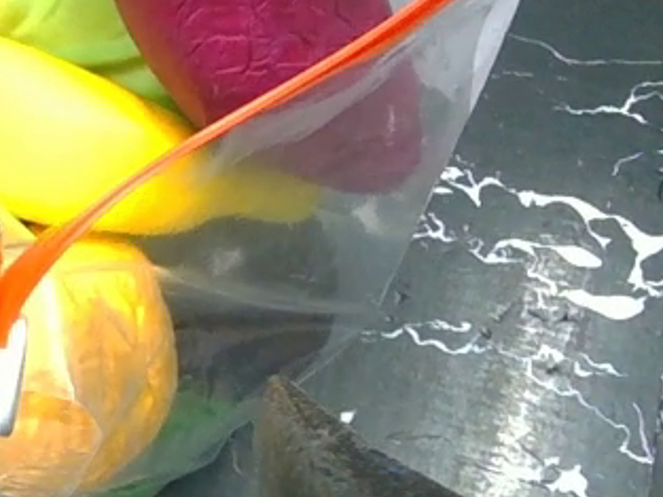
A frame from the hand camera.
Q: I'd like the distance from the camera to the spot at pixel x=251, y=470. In centimetres, please.
A: 30.8 cm
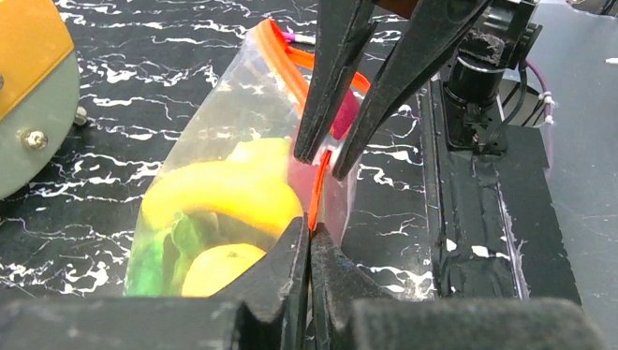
Q: I'd like the distance from the camera to the spot at pixel x=425, y=21. In centimetres, please.
A: 12.2 cm
